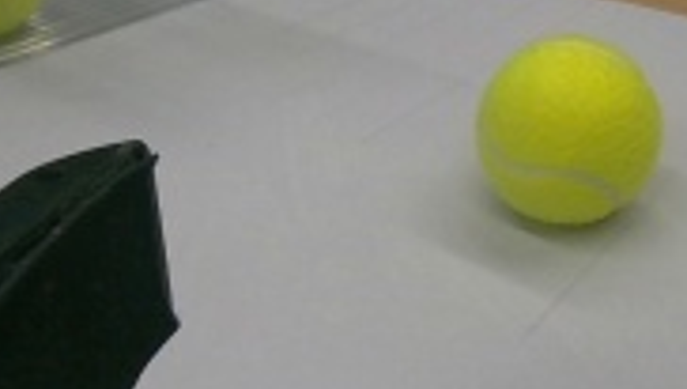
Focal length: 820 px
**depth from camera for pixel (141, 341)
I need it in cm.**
8.7 cm

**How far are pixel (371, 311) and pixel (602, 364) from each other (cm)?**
7.3 cm

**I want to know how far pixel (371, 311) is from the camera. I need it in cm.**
26.3 cm

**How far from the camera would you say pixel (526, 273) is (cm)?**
27.0 cm

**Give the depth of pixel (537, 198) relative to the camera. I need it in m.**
0.270 m

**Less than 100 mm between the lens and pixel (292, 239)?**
No

